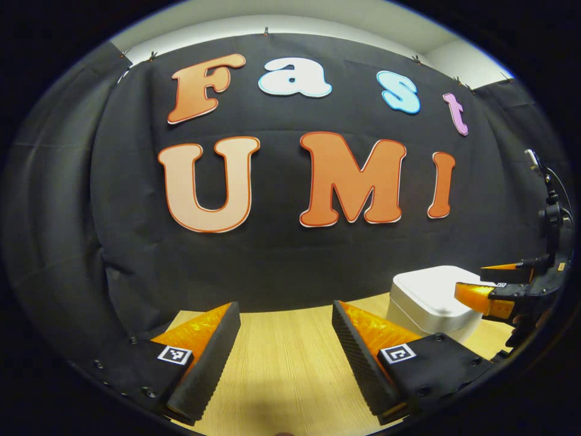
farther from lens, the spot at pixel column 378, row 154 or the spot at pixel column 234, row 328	spot at pixel column 378, row 154
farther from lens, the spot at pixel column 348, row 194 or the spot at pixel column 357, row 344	spot at pixel column 348, row 194
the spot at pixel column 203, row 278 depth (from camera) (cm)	54
